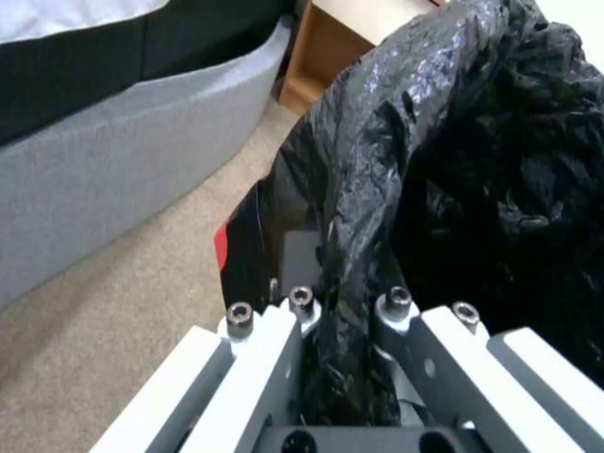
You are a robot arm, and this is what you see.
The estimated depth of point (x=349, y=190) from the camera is 10.5 cm.
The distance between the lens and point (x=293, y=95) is 109.5 cm.
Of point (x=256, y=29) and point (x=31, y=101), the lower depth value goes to point (x=31, y=101).
